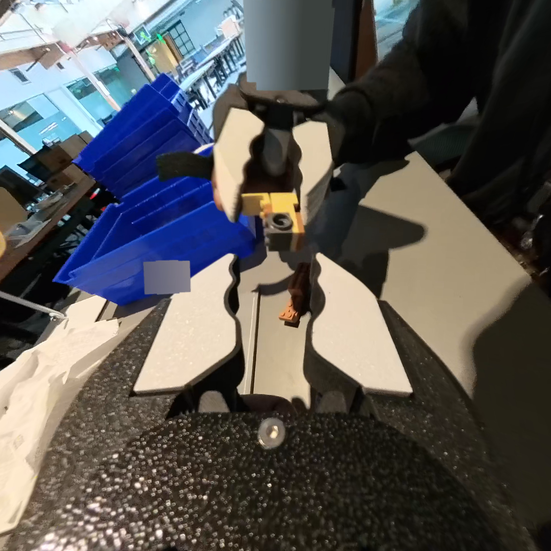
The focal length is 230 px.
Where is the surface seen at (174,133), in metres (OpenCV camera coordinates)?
(-0.247, -0.345, 0.562)

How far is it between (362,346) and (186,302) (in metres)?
0.065

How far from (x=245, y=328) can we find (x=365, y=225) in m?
0.192

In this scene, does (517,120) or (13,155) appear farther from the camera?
(13,155)

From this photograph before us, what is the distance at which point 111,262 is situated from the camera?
319 mm

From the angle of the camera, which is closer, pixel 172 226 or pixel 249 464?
pixel 249 464

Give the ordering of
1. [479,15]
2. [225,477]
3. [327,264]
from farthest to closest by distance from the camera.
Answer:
[479,15] → [327,264] → [225,477]

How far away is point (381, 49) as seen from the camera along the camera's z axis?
297.4 centimetres

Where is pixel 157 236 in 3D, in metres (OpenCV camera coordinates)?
(-0.149, -0.049, 0.291)

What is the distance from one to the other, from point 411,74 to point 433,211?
6.99 inches

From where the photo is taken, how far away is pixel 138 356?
69mm

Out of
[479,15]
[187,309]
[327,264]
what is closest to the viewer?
[187,309]

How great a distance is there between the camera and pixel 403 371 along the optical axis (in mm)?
66

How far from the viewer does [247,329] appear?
26.2cm

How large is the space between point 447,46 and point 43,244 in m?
2.124

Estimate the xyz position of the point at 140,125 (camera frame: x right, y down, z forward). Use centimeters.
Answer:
(-31.6, -35.1, 54.2)

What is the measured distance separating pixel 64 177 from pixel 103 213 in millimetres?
2365

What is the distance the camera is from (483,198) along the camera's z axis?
229 millimetres

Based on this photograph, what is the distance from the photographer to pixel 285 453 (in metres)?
0.046

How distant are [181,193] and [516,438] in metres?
0.533

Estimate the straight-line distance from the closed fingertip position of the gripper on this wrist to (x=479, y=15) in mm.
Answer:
304

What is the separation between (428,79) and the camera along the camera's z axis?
28.3 cm

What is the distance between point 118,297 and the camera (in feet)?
1.274

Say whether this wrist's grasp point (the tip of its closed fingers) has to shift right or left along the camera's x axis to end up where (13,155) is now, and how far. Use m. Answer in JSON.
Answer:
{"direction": "left", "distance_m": 5.332}

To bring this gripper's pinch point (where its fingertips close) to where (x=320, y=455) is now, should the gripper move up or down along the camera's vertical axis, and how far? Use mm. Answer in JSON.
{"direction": "down", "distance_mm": 46}

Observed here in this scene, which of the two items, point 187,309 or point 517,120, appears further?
point 517,120

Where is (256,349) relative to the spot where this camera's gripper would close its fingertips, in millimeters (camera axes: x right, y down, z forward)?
(-19, 89, 102)
